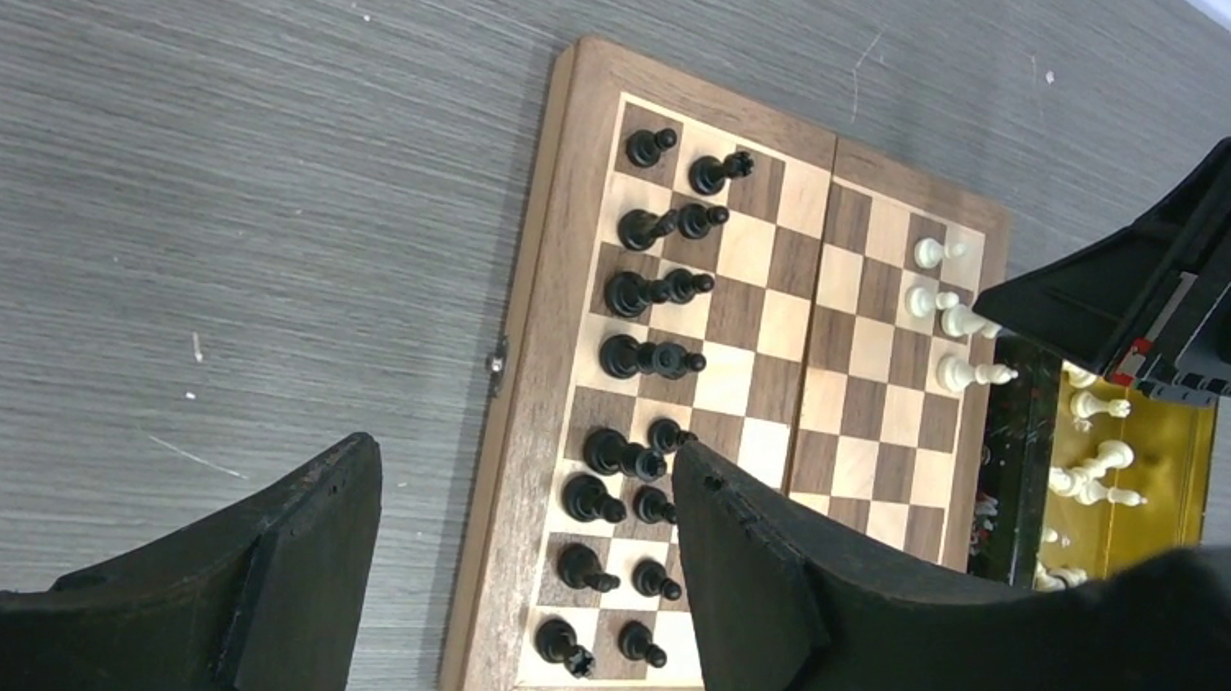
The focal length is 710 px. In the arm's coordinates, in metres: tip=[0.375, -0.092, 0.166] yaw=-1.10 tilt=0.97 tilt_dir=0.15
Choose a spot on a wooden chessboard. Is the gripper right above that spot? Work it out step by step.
Wooden chessboard: at (818, 403)
Going straight down, the gripper lands at: (373, 421)
Gap right in the picture ≈ 0.212 m
Gap up in the picture ≈ 0.006 m
Picture right, in the arm's axes = (cos(yaw), sin(yaw)) = (cos(-1.10), sin(-1.10)) = (0.454, -0.891)
Picture up, in the arm's axes = (-sin(yaw), cos(yaw)) = (0.891, 0.454)
Move = gap right · picture right + gap up · picture up = 0.212 · (0.454, -0.891) + 0.006 · (0.891, 0.454) = (0.102, -0.186) m
Target = tip + move = (0.375, -0.092) + (0.102, -0.186) = (0.477, -0.278) m
Length of the move = √(0.102² + (-0.186)²) = 0.212 m
Lined up (within 0.02 m)? 0.212 ≥ 0.02, so no
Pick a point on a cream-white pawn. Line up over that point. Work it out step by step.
Cream-white pawn: at (958, 372)
Going straight down, the gripper lands at: (373, 421)
Gap right in the picture ≈ 0.305 m
Gap up in the picture ≈ 0.021 m
Picture right, in the arm's axes = (cos(yaw), sin(yaw)) = (cos(-1.10), sin(-1.10)) = (0.454, -0.891)
Picture up, in the arm's axes = (-sin(yaw), cos(yaw)) = (0.891, 0.454)
Move = gap right · picture right + gap up · picture up = 0.305 · (0.454, -0.891) + 0.021 · (0.891, 0.454) = (0.157, -0.262) m
Target = tip + move = (0.375, -0.092) + (0.157, -0.262) = (0.532, -0.354) m
Length of the move = √(0.157² + (-0.262)²) = 0.305 m
Already lined up (within 0.02 m)? 0.305 ≥ 0.02, so no
